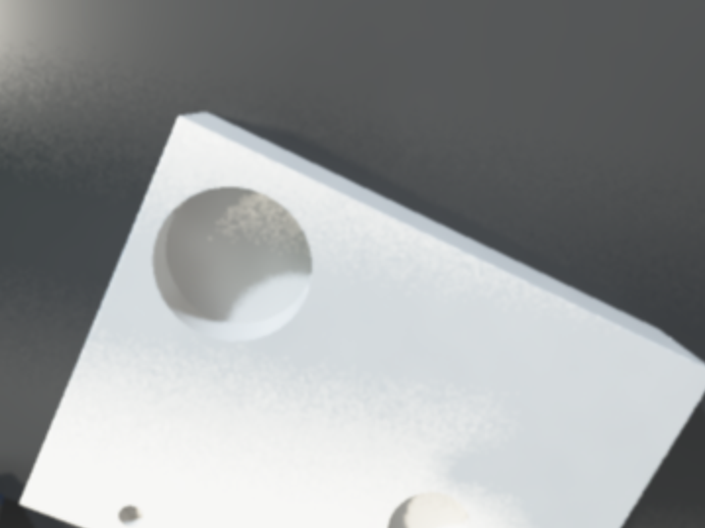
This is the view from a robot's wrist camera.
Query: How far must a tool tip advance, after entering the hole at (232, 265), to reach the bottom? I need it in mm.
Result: approx. 16 millimeters
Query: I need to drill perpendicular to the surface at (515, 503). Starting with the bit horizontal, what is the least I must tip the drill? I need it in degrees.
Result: approx. 90 deg
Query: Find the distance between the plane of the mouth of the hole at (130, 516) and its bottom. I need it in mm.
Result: approx. 6 millimeters
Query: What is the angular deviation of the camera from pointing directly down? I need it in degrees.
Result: approx. 12 deg
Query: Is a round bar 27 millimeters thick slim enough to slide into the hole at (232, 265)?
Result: yes
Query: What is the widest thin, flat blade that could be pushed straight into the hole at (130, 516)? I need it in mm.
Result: approx. 7 millimeters
